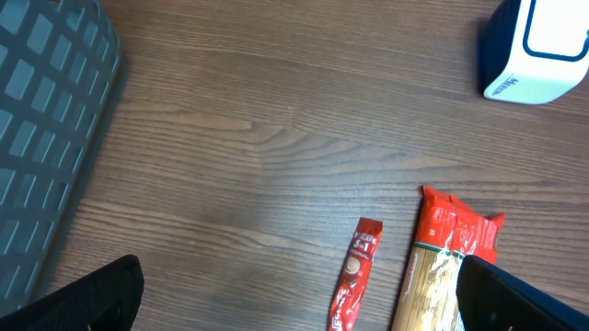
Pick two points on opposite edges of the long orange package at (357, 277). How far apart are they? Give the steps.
True size ≈ 2.8 cm
Edge pixels: (341, 272), (367, 280)
Size in the image = √((367 - 341)² + (280 - 272)²) = 27 px
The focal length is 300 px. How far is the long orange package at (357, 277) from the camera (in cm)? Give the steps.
Depth = focal length · true size / size in the image = 300 · 2.8 / 27 = 31.1 cm
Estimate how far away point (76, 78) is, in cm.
25.8
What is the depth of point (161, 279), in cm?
31.2
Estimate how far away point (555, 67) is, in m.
0.32
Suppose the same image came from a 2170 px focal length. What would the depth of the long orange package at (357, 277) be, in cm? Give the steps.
Depth = focal length · true size / size in the image = 2170 · 2.8 / 27 = 225.0 cm
